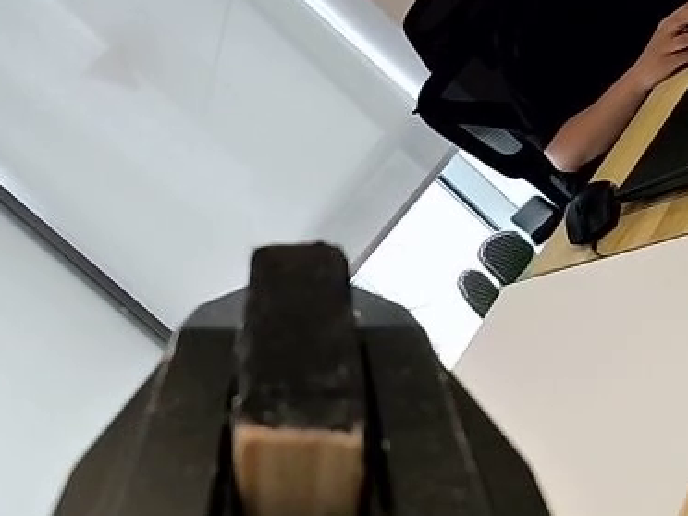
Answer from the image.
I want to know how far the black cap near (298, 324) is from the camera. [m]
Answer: 0.074 m
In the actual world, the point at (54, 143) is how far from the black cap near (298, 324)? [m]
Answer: 1.695 m
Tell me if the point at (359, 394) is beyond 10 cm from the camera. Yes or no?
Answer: No
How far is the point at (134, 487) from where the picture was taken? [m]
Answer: 0.059 m
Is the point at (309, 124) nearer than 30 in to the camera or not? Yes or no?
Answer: No
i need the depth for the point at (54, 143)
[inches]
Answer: 60.1 in
